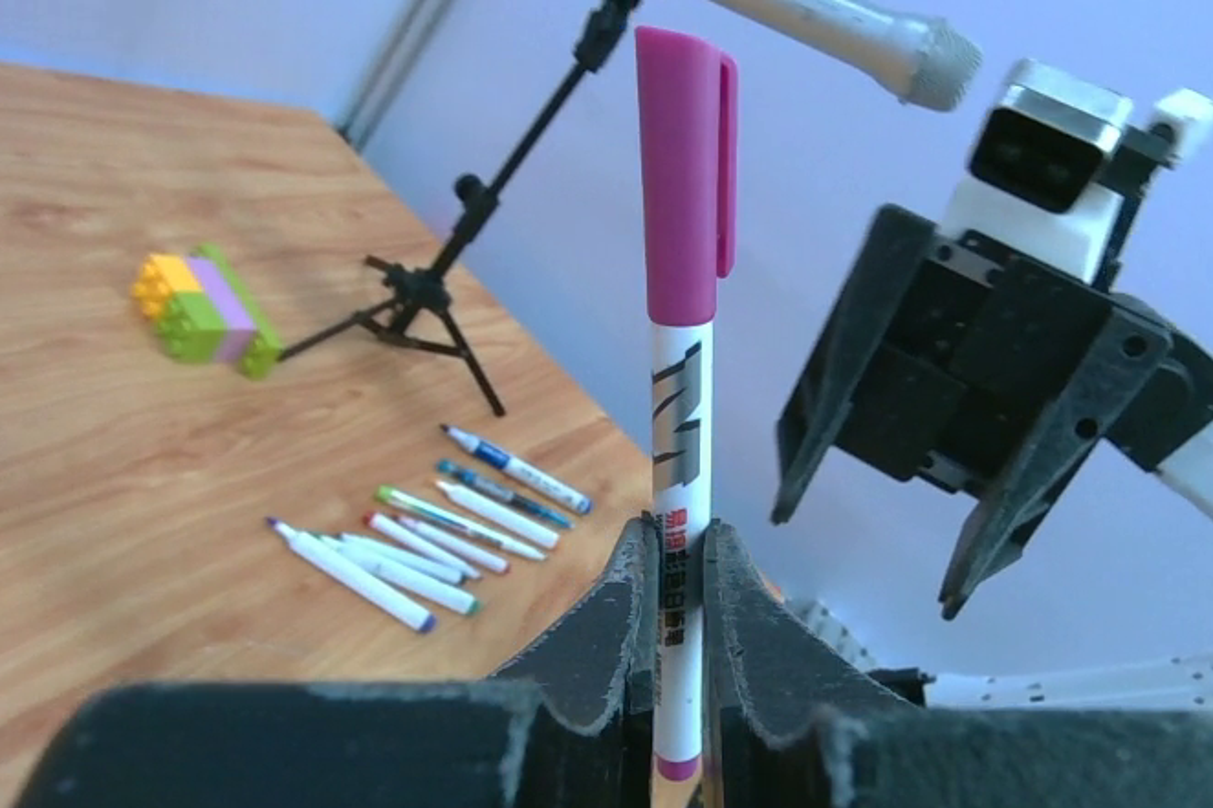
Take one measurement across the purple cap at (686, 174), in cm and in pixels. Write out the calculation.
True span ≈ 1.4 cm
Edges: (641, 177), (733, 172)
Span in pixels = √((733 - 641)² + (177 - 172)²) = 92 px
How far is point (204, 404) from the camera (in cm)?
47.6
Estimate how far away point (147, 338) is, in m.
0.48
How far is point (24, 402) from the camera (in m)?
0.40
